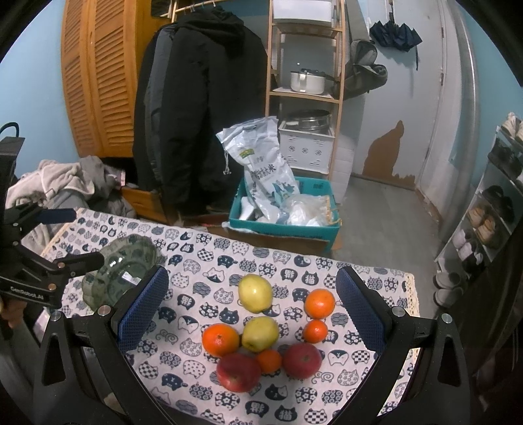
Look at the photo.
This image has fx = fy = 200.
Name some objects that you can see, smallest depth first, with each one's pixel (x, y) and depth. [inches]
1. red apple: [237, 372]; 9.3 in
2. red apple: [301, 361]; 10.1 in
3. orange fruit: [269, 361]; 10.7 in
4. orange fruit: [218, 340]; 11.3 in
5. orange fruit: [315, 331]; 12.4 in
6. orange fruit: [319, 303]; 13.6 in
7. green glass bowl: [128, 259]; 19.0 in
8. black jacket: [215, 80]; 22.4 in
9. white plastic rice bag: [254, 144]; 25.2 in
10. white cooking pot: [309, 81]; 25.5 in
11. white plastic basket: [308, 151]; 29.7 in
12. teal plastic crate: [313, 186]; 30.9 in

